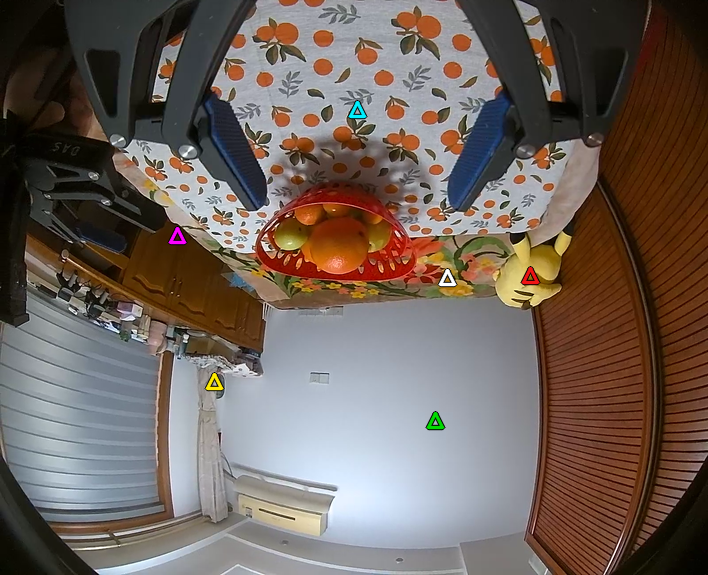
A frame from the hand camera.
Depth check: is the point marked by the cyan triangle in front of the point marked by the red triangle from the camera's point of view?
yes
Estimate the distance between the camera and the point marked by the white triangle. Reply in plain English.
Close to 1.33 m.
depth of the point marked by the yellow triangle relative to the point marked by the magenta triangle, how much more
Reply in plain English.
Close to 0.53 m.
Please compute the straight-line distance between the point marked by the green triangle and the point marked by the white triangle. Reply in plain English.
Somewhere around 1.26 m.
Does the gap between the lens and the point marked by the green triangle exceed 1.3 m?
yes
